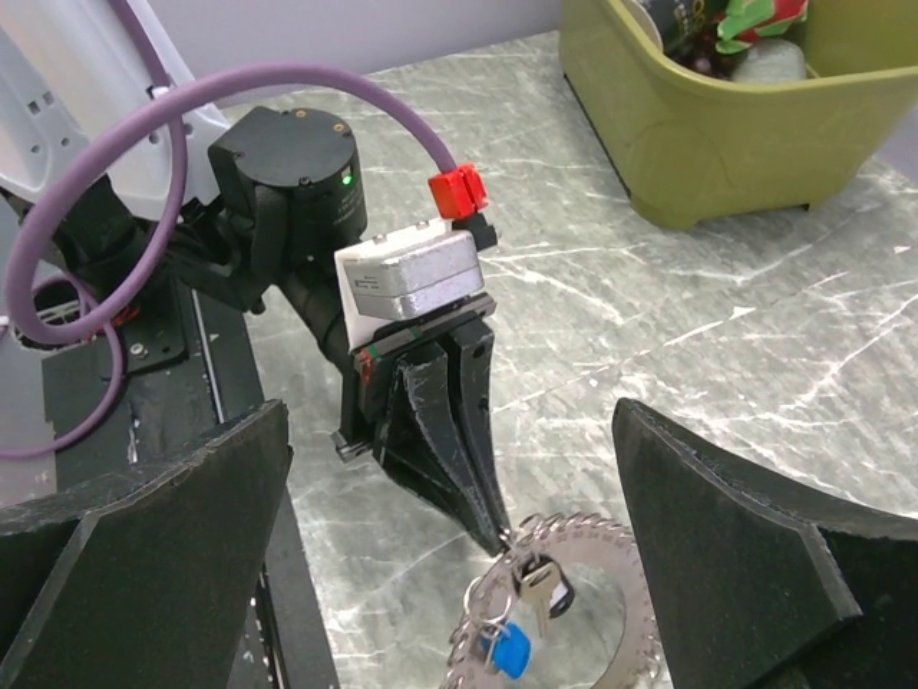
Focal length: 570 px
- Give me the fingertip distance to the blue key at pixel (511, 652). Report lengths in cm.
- roughly 20.0 centimetres
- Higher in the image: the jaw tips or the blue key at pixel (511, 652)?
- the jaw tips
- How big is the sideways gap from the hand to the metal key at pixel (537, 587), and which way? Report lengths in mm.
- right: 41 millimetres
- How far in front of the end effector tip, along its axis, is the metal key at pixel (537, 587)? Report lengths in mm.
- roughly 9 millimetres
